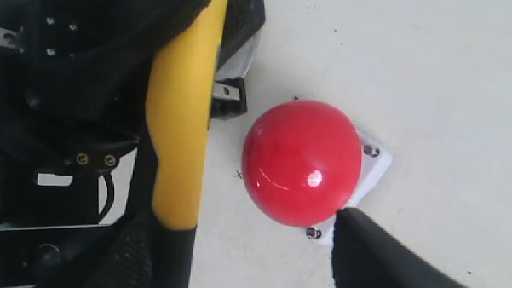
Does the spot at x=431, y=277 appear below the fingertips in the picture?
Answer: Yes.
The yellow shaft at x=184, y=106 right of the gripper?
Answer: No.
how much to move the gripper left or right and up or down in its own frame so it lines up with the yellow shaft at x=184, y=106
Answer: 0.02 metres to the left and 0.04 metres up.
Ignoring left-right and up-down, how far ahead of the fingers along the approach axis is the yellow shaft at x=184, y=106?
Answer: 0.01 metres.
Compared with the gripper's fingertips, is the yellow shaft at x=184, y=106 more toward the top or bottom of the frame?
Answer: Top.
